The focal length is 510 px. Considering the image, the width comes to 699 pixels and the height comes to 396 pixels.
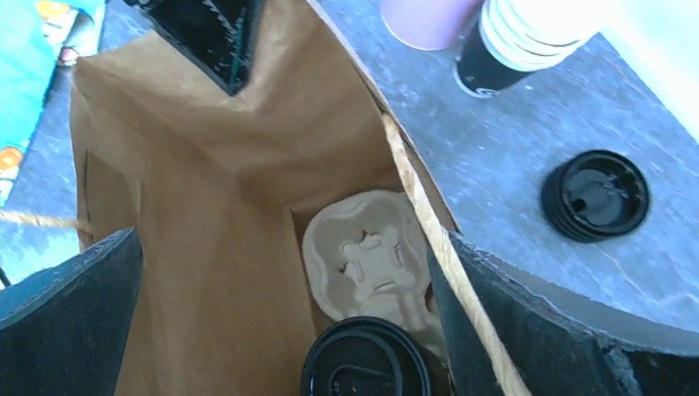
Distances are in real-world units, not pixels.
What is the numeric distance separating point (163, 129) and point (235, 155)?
6.5 centimetres

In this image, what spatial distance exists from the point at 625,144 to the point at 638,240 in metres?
0.109

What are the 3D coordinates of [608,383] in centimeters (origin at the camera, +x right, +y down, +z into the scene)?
(3.4, 2.4, 7.2)

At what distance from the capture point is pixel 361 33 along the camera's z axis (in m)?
0.581

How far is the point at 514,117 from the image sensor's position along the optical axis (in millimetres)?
592

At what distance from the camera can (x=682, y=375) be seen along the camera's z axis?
59 millimetres

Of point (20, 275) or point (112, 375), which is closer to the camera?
point (112, 375)

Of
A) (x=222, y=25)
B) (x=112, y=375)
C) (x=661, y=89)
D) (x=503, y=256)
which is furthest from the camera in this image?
(x=661, y=89)

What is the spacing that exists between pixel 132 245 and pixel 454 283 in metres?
0.087

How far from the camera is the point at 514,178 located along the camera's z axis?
0.576 m

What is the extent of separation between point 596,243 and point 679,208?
11.0 centimetres

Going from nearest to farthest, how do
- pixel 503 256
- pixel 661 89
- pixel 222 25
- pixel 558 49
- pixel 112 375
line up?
1. pixel 112 375
2. pixel 222 25
3. pixel 558 49
4. pixel 503 256
5. pixel 661 89

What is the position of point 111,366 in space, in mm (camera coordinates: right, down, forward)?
(-58, 41, 117)

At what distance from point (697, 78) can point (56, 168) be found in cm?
71.5

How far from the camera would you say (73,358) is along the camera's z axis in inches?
3.80

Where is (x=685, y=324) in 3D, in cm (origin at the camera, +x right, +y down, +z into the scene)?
(35.0, 13.2, 57.7)

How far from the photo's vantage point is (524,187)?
576mm

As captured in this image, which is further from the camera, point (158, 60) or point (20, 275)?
point (20, 275)

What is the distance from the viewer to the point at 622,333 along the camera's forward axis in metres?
0.078

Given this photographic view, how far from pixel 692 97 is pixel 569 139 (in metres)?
0.161

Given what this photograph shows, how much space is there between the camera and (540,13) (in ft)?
1.421

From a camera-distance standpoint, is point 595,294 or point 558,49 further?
point 595,294

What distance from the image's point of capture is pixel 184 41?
0.714 feet
